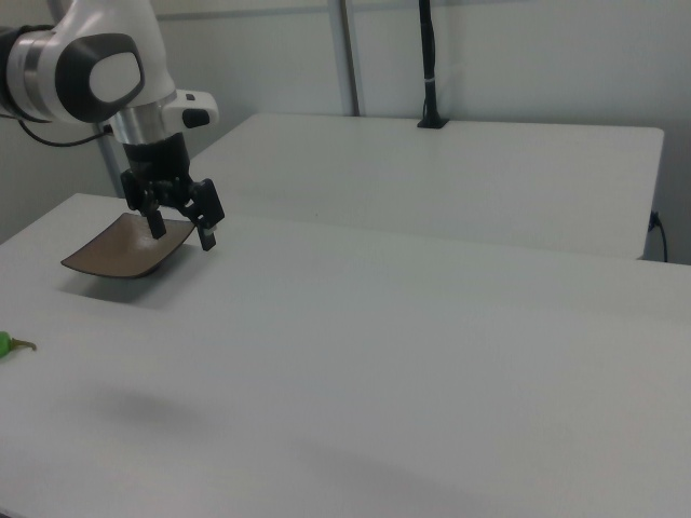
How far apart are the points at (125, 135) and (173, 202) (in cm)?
11.0
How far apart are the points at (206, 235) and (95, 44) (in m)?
0.290
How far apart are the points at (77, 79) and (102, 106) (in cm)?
3.8
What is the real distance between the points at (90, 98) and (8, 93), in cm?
9.7
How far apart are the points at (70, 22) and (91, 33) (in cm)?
2.7
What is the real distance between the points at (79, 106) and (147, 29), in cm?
13.1
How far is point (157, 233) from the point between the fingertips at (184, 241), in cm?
4.4
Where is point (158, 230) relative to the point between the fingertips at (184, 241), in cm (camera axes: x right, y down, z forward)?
-4.0, -1.6, 1.2
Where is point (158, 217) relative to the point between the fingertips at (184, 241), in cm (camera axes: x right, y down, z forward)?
-3.9, -3.4, 0.7
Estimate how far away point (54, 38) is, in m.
0.679
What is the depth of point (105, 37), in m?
0.698
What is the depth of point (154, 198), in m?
0.886
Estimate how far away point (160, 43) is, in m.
0.771
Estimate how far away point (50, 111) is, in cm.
69.5
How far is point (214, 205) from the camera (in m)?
0.867
